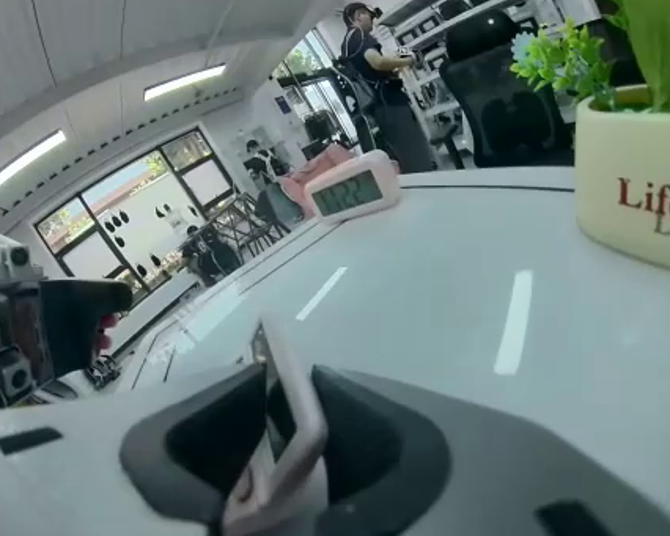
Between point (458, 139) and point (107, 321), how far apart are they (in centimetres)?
338.1

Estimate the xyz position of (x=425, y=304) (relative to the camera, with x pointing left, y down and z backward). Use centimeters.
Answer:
(-6.2, 2.5, -16.1)

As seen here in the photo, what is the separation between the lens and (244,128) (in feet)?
12.685

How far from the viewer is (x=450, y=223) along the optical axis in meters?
0.221

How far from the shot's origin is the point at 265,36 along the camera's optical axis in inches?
93.55

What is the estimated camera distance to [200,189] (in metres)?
3.833

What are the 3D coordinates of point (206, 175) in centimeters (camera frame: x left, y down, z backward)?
(238.2, -176.0, -385.3)

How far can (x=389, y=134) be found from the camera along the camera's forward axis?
4.951 ft

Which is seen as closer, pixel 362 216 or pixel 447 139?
pixel 362 216

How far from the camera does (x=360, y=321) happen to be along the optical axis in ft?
0.585

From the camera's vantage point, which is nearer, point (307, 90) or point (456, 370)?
point (456, 370)

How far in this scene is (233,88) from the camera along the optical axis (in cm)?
359.7

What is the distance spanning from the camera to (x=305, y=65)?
3.684 meters

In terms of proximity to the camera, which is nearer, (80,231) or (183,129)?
(80,231)

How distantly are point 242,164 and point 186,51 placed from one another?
2.288 metres

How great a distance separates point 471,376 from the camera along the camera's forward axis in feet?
0.352

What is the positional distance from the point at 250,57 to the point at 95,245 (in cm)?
407.8

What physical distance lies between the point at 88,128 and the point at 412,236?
156.78 inches

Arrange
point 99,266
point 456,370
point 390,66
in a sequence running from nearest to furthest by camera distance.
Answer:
point 456,370
point 390,66
point 99,266

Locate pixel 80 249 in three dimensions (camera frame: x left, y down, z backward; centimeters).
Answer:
(405.8, -24.8, -252.5)

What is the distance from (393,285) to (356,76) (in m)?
1.745

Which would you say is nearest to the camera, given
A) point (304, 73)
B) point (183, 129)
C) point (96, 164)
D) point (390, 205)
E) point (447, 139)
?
point (390, 205)

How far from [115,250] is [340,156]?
389.0cm
